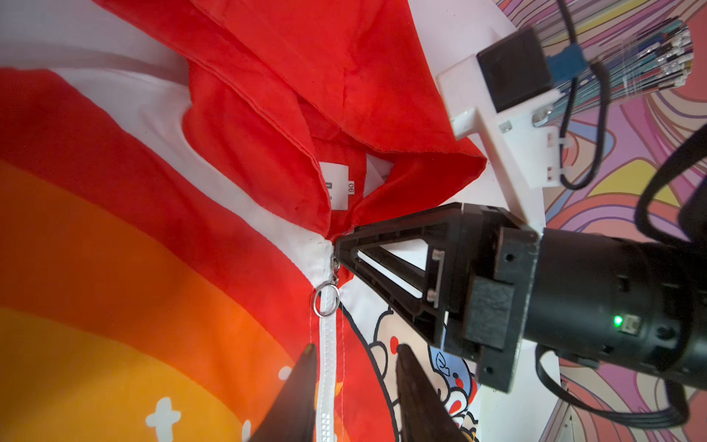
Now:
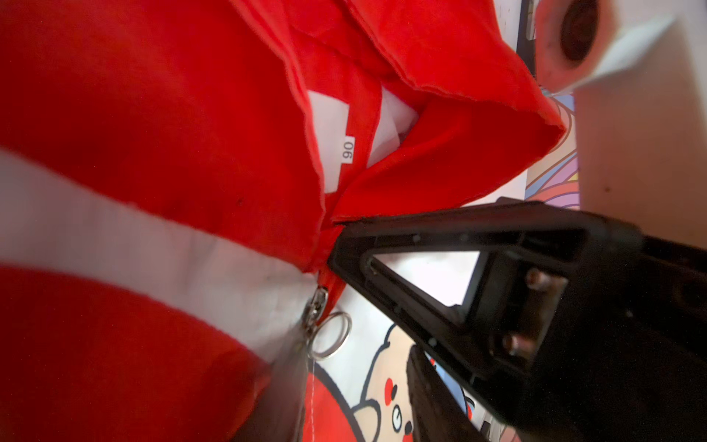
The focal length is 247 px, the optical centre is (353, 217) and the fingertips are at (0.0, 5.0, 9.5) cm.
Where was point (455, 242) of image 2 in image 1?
[394, 237]
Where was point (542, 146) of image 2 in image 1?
[473, 170]
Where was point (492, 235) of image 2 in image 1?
[410, 231]
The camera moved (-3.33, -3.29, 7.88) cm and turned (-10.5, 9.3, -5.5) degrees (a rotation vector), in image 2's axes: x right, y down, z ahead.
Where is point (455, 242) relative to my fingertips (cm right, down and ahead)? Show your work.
Match in image 1: (394, 237)
Lens distortion: small
Without the rotation = (394, 237) rotated by (10.5, -9.3, 5.5) degrees = (354, 193)
Disparity in x = 354 - 455 = -101 px
Pixels from centre = 354 - 353 = 1 px
Depth = (focal length * move right - pixels from centre * move ahead) / disparity = (247 * (-3.33) - 1 * 7.88) / (-101) = (-822.51 - 7.88) / (-101) = -830.39 / (-101) = 8.2 cm
Right of the camera = (x - centre x) * depth / focal length = (455 - 353) * 8.2 / 247 = 3.4 cm
Down from the camera = (y - centre y) * depth / focal length = (242 - 217) * 8.2 / 247 = 0.8 cm
Offset = (right, down, depth) - fingertips = (3.4, 0.8, 8.2) - (0.0, 5.0, 9.5) = (3.4, -4.2, -1.3) cm
Would closing now pinch that exact spot? no
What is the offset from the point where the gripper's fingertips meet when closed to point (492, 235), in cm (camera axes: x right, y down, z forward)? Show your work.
Match in image 1: (410, 231)
Lens distortion: small
Without the rotation = (410, 231) rotated by (10.5, -9.3, 5.5) degrees = (370, 189)
Disparity in x = 370 - 492 = -122 px
Pixels from centre = 370 - 353 = 17 px
Depth = (focal length * move right - pixels from centre * move ahead) / disparity = (247 * (-3.33) - 17 * 7.88) / (-122) = (-822.51 - 133.96) / (-122) = -956.47 / (-122) = 7.8 cm
Right of the camera = (x - centre x) * depth / focal length = (492 - 353) * 7.8 / 247 = 4.4 cm
Down from the camera = (y - centre y) * depth / focal length = (235 - 217) * 7.8 / 247 = 0.6 cm
Offset = (right, down, depth) - fingertips = (4.4, 0.6, 7.8) - (0.0, 5.0, 9.5) = (4.4, -4.4, -1.7) cm
Would closing now pinch that exact spot? no
